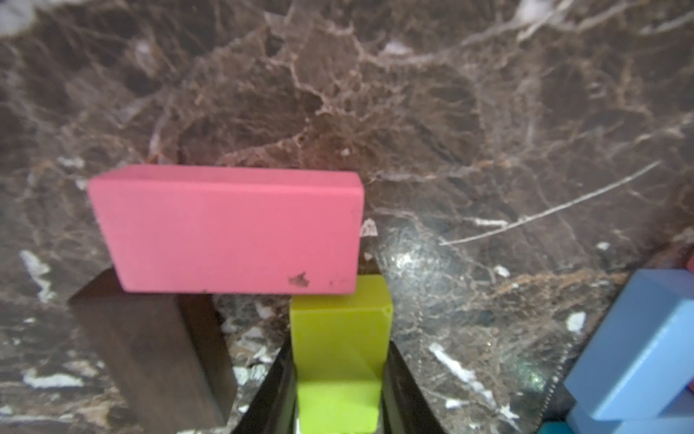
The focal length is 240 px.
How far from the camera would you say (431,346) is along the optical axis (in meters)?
0.088

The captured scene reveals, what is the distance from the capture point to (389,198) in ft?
0.212

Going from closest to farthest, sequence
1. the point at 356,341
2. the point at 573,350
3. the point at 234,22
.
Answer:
the point at 234,22 → the point at 356,341 → the point at 573,350

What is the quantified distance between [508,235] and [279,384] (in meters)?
0.075

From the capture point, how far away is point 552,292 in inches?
3.14

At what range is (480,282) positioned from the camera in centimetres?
7.7

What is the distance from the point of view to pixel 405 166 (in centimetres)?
6.1

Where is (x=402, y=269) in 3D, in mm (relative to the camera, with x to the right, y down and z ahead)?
(19, 15, 74)

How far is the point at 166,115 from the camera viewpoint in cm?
5.5

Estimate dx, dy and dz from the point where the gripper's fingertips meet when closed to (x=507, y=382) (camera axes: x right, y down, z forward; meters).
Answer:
(0.069, 0.013, 0.004)

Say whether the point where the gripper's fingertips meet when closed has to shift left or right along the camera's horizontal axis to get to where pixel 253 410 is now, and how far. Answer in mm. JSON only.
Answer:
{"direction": "left", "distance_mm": 21}

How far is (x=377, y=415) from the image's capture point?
84 mm

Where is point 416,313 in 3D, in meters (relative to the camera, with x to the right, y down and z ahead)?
(0.026, 0.031, 0.081)

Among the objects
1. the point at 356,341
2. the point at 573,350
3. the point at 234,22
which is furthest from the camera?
the point at 573,350

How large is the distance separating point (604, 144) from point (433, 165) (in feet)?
0.140

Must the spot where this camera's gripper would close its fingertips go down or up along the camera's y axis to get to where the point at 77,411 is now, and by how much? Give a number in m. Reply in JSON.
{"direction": "down", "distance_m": 0.024}

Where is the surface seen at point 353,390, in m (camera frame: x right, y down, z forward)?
(0.004, 0.053, 0.079)

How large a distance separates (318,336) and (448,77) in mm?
69

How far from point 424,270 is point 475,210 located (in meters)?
0.022

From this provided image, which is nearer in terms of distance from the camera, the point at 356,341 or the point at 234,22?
the point at 234,22

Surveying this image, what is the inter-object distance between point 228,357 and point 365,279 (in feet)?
0.186

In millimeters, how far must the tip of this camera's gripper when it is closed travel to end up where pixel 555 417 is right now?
107

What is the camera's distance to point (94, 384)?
0.298 feet

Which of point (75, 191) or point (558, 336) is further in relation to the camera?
point (558, 336)

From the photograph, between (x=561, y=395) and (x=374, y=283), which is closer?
(x=374, y=283)

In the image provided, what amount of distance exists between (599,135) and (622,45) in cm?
1.8

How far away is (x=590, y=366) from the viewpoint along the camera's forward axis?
0.093 metres
